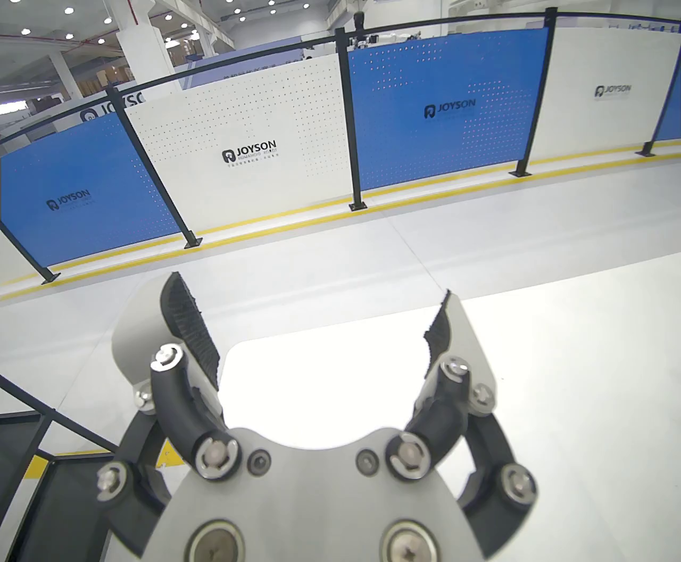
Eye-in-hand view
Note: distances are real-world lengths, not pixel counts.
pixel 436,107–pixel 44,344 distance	304 centimeters
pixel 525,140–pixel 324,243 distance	184 centimeters
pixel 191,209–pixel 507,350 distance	216 centimeters
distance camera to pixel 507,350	38 centimeters
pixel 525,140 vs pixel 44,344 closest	pixel 44,344
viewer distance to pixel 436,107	173 centimeters
